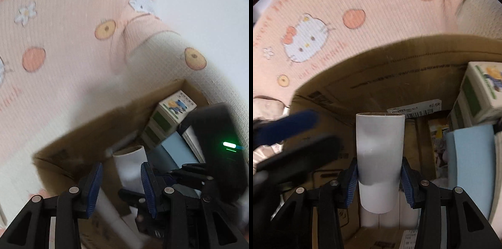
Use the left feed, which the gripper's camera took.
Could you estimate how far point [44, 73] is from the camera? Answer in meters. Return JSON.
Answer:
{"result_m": 0.279}
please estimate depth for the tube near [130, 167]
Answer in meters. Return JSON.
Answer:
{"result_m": 0.155}
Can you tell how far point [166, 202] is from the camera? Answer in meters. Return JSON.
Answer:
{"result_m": 0.069}
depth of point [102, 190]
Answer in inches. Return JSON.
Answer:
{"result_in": 9.4}
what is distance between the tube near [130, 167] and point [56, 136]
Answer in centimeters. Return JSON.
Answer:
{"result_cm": 24.7}
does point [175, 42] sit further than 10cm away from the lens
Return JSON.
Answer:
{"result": true}
